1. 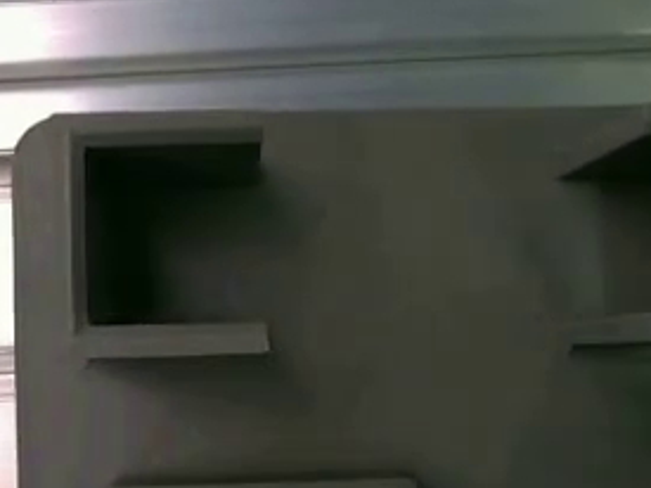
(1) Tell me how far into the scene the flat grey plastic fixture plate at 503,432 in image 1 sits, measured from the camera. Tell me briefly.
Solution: About 186 millimeters.
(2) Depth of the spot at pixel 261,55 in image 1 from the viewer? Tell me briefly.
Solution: About 196 millimeters.
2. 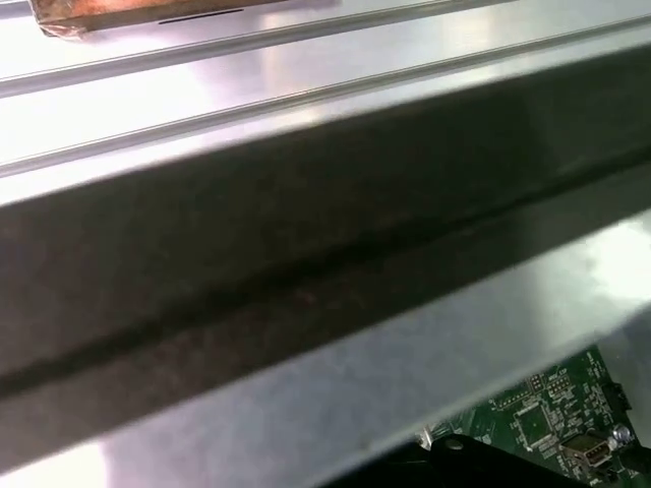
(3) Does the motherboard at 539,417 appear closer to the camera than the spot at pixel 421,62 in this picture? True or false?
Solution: True.
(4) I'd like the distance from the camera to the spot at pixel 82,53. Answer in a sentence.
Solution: I'd say 191 millimeters.
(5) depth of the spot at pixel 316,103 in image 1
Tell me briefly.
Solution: 196 millimeters or so.
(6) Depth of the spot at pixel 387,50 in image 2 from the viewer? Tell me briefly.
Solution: 231 millimeters from the camera.
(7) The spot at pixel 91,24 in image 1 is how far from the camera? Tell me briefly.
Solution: 192 millimeters from the camera.
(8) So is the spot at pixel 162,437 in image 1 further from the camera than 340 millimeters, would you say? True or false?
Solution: False.
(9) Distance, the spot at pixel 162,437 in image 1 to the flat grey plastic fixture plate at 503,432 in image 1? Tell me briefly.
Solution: ~67 millimeters
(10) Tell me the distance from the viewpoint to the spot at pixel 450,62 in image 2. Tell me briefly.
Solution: Maybe 240 millimeters.
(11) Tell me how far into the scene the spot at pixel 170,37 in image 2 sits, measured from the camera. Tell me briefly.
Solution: Around 203 millimeters.
